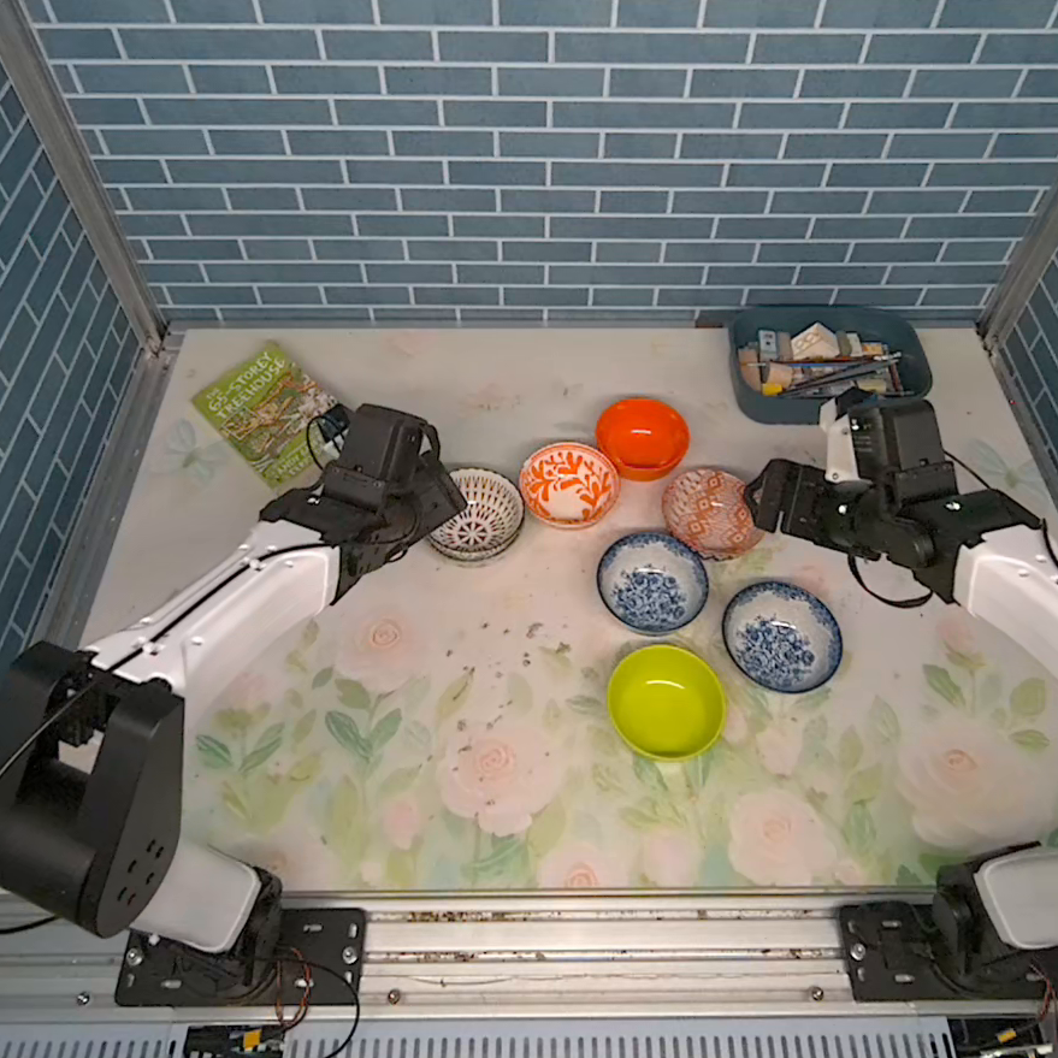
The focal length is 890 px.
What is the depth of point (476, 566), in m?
0.949
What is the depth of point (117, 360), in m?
1.193
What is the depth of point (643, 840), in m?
0.817
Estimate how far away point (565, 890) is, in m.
0.790
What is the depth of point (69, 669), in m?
0.461
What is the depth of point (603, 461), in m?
1.026
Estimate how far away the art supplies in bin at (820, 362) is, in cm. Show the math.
Opposite edges: (738, 362), (902, 362)
Actual span ≈ 21.8 cm
Apparent span = 902 - 738 = 164 px
Depth = focal length · actual span / apparent span = 890 · 21.8 / 164 = 118.3 cm
